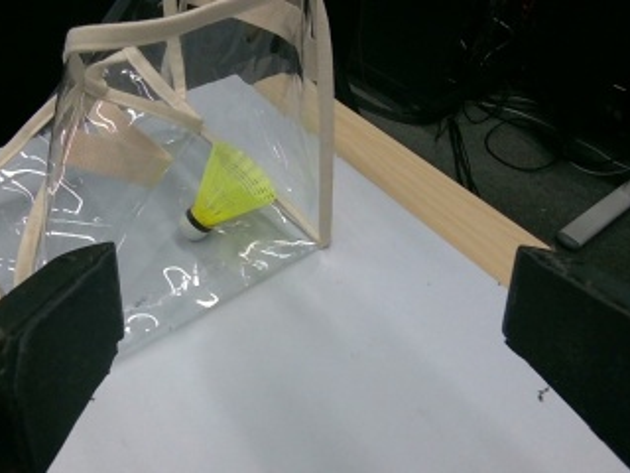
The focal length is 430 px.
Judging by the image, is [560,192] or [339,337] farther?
[560,192]

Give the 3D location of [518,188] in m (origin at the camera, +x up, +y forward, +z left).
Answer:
(0.158, 1.459, -0.662)

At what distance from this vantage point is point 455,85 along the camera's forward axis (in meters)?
1.628

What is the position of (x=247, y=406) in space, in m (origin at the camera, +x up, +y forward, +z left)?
(-0.111, 0.275, 0.044)

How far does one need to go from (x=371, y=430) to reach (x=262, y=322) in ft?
0.341

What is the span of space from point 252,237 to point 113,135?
0.457 ft

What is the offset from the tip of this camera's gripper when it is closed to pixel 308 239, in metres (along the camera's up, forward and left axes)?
(0.004, 0.261, 0.005)

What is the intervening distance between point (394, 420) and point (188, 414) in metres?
0.133

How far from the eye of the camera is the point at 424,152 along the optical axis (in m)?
1.545

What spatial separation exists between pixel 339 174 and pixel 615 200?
133.9 centimetres

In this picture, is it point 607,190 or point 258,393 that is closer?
point 258,393

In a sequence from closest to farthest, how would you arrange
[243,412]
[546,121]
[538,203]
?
[243,412] → [538,203] → [546,121]

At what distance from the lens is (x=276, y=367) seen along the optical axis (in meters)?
0.295

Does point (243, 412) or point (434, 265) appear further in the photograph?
point (434, 265)

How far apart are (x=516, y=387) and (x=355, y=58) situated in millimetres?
1606

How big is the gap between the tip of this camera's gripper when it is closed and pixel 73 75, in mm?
182

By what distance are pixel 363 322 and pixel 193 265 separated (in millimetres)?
141

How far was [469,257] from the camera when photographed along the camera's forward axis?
40.8 centimetres

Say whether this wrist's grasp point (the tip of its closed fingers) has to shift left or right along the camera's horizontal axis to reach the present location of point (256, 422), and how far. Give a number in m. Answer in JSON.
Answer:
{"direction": "left", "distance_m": 0.036}

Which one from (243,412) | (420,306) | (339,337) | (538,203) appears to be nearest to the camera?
(243,412)

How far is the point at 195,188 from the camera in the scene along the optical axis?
400 millimetres

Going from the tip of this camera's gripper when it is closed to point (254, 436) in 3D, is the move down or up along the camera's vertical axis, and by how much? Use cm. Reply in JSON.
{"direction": "down", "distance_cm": 11.8}

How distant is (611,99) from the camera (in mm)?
1719

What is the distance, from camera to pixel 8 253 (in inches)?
12.80

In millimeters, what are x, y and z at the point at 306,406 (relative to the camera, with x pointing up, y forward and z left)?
(-111, 280, 6)

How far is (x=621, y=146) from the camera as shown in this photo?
1.634m

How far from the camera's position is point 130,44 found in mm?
187
